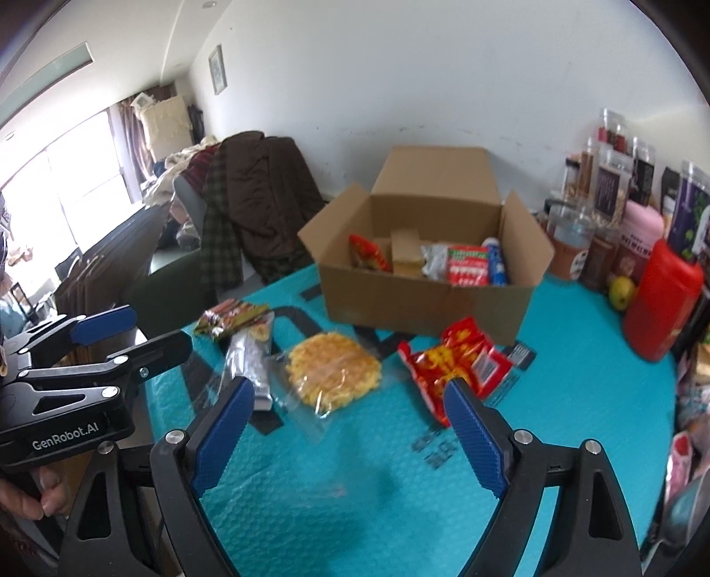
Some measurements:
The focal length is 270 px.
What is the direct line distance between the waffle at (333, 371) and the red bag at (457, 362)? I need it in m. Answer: 0.120m
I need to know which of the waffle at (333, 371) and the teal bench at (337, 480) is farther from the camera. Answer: the waffle
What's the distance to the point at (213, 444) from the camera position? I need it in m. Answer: 0.072m
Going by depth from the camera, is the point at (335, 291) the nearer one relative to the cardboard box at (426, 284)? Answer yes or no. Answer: no
